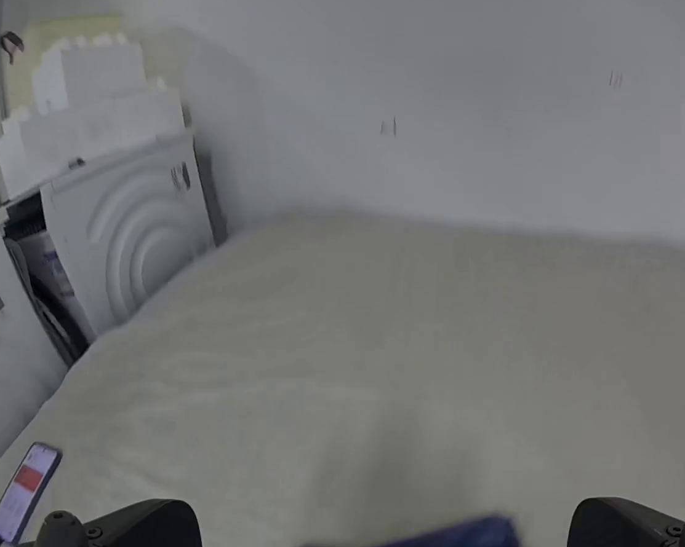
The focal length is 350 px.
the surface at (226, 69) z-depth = 1014 millimetres
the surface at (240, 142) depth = 1130 millimetres
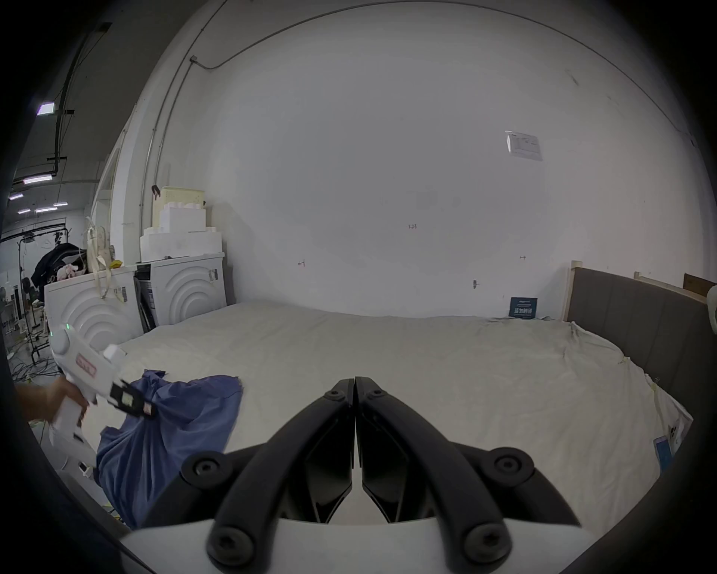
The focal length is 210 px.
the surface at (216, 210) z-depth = 1396 millimetres
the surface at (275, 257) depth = 1301 millimetres
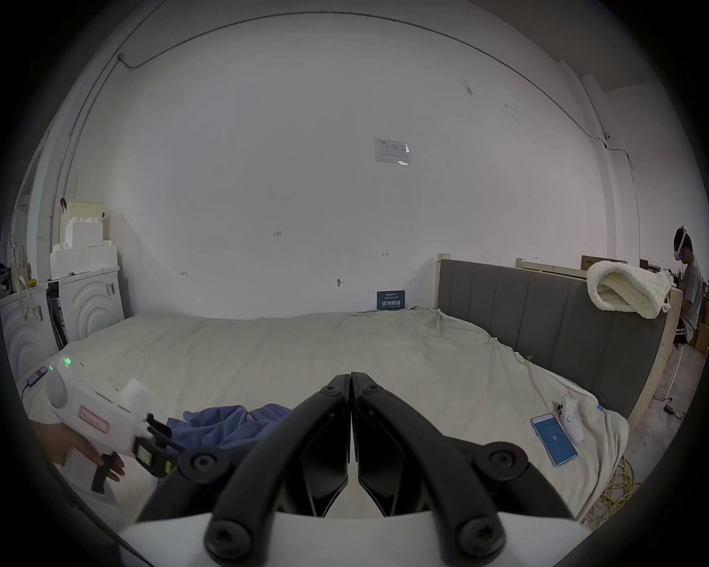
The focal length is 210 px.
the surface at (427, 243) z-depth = 1233 millimetres
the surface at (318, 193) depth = 1092 millimetres
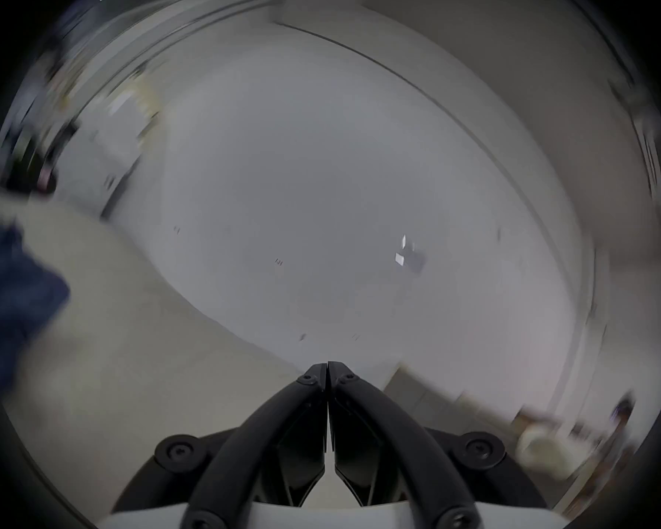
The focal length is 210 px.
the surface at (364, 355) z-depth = 1191 millimetres
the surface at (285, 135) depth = 1217 millimetres
